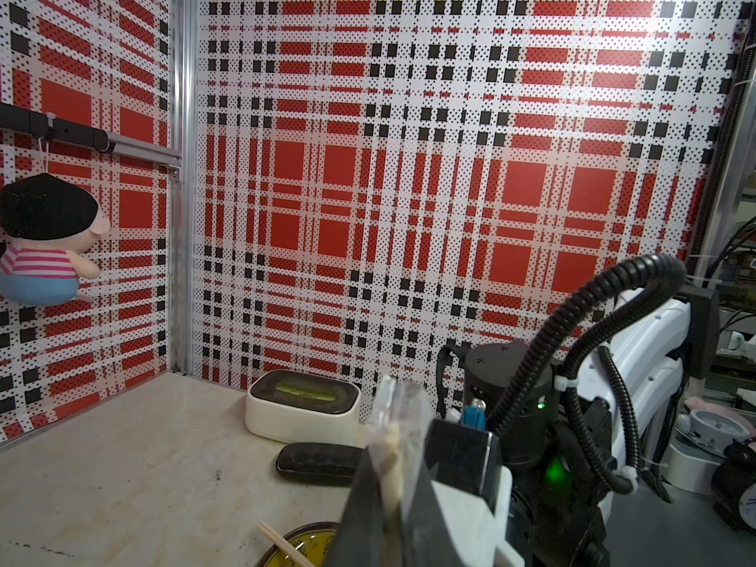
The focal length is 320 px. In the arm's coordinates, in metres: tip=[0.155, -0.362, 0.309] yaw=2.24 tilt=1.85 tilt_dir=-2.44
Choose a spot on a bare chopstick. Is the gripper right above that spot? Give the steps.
Bare chopstick: pixel (275, 538)
Where the gripper would land: (389, 460)
Offset right in the image ≈ -0.096 m
Offset up in the image ≈ 0.225 m (measured parallel to the ground, though from here the point appears below the landing spot)
Image right, in the arm's axes = (cos(yaw), sin(yaw)) = (cos(2.24), sin(2.24)) = (-0.620, 0.784)
Image up, in the arm's axes = (-sin(yaw), cos(yaw)) = (-0.784, -0.620)
Move = offset right × image right + offset up × image up = -0.096 × (-0.620, 0.784) + 0.225 × (-0.784, -0.620) = (-0.117, -0.215) m
New position = tip + move = (0.155, -0.362) + (-0.117, -0.215) = (0.038, -0.577) m
Distance to move = √((-0.117)² + (-0.215)²) = 0.245 m
Lined up (within 0.02 m)? 0.245 ≥ 0.02, so no
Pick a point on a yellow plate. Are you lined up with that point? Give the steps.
Yellow plate: pixel (310, 538)
Where the gripper would land: (389, 460)
Offset right in the image ≈ -0.058 m
Offset up in the image ≈ 0.239 m (measured parallel to the ground, though from here the point appears below the landing spot)
Image right, in the arm's axes = (cos(yaw), sin(yaw)) = (cos(2.24), sin(2.24)) = (-0.620, 0.784)
Image up, in the arm's axes = (-sin(yaw), cos(yaw)) = (-0.784, -0.620)
Move = offset right × image right + offset up × image up = -0.058 × (-0.620, 0.784) + 0.239 × (-0.784, -0.620) = (-0.151, -0.194) m
New position = tip + move = (0.155, -0.362) + (-0.151, -0.194) = (0.004, -0.556) m
Distance to move = √((-0.151)² + (-0.194)²) = 0.246 m
Lined up (within 0.02 m)? 0.246 ≥ 0.02, so no
